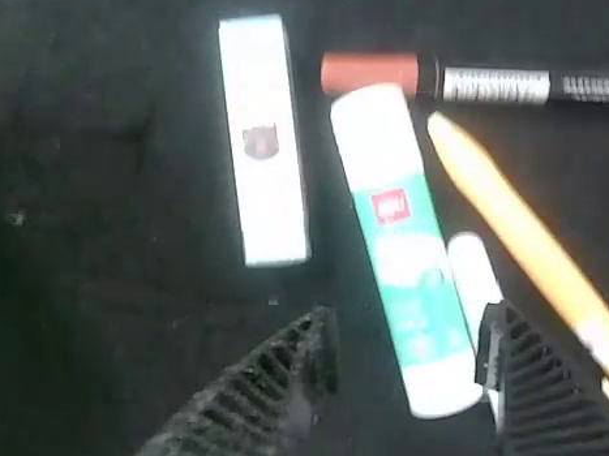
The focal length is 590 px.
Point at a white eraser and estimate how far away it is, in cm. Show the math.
Pixel: (264, 141)
Edge pixels: (249, 17), (278, 264)
Span in the image = sqrt((278 - 249)^2 + (264 - 17)^2) = 249 px
True span ≈ 6.3 cm
Depth = focal length * true span / span in the image = 590 * 6.3 / 249 = 14.9 cm
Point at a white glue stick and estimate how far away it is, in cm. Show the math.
Pixel: (401, 283)
Edge pixels: (363, 89), (451, 414)
Span in the image = sqrt((451 - 363)^2 + (414 - 89)^2) = 337 px
True span ≈ 8.7 cm
Depth = focal length * true span / span in the image = 590 * 8.7 / 337 = 15.2 cm
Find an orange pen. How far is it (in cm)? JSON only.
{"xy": [564, 296], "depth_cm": 15.9}
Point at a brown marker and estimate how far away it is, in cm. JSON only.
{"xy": [564, 80], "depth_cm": 16.6}
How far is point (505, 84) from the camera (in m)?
0.166
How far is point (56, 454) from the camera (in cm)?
16.9
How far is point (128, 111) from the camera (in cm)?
16.5
